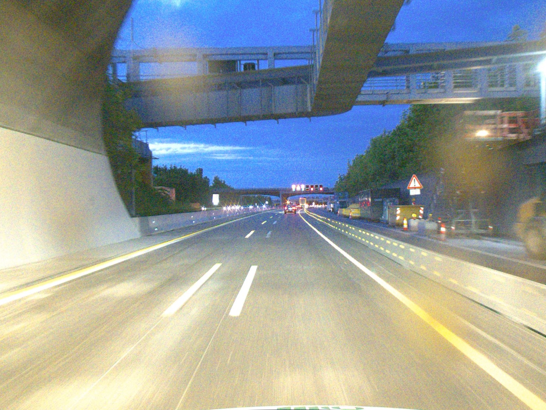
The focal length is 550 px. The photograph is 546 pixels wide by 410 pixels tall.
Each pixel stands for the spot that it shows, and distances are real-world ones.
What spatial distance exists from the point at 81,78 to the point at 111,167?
20.8ft

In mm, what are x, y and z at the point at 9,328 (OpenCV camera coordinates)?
(-3200, 1428, 6804)

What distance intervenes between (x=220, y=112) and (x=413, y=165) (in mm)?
31307

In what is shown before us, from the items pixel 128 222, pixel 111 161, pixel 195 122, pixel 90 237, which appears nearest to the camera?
pixel 90 237

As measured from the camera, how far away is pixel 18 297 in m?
9.05

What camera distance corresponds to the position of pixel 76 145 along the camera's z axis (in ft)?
53.7

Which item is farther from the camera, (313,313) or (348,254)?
(348,254)

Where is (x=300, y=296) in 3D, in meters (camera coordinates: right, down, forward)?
(0.47, 1.47, 9.25)

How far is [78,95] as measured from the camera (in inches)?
585

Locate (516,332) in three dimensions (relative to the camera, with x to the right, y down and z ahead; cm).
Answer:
(293, 146, 655)

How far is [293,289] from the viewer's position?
9.97 meters

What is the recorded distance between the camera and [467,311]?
778 centimetres

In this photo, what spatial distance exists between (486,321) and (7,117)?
10454 millimetres

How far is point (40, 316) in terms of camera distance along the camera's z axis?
7.51 m

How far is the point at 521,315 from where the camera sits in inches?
279

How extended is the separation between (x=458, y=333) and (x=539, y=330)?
0.97 metres

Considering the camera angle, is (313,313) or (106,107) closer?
(313,313)

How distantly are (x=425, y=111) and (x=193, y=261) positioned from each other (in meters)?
34.2

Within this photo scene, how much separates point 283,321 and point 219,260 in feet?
25.6

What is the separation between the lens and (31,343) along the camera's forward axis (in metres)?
6.14

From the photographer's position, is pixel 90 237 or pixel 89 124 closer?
pixel 89 124

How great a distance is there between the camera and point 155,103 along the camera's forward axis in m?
24.9

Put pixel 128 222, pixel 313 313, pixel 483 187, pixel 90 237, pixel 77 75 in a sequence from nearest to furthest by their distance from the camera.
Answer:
pixel 313 313, pixel 77 75, pixel 90 237, pixel 128 222, pixel 483 187
